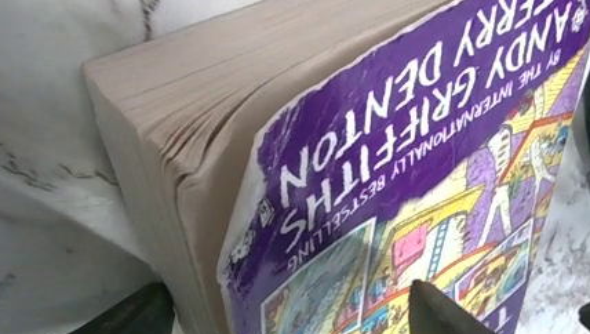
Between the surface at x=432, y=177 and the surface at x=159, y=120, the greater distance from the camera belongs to the surface at x=432, y=177.
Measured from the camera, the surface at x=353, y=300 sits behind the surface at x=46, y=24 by 39 millimeters.
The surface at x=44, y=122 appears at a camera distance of 113 millimeters.
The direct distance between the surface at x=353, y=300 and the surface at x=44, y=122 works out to 80 millimeters.
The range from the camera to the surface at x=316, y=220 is 116 millimeters.
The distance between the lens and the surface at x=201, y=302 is 113 millimeters.
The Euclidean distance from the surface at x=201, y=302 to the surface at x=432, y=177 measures 61 millimeters.
